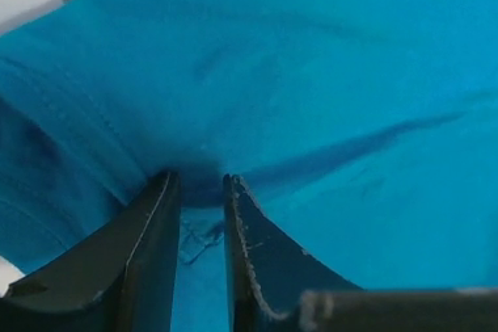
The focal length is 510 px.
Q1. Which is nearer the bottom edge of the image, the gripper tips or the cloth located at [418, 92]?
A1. The gripper tips are closer to the bottom edge than the cloth located at [418, 92].

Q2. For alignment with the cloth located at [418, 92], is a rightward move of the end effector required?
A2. Yep

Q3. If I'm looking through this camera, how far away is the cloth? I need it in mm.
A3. About 166 mm from the camera.

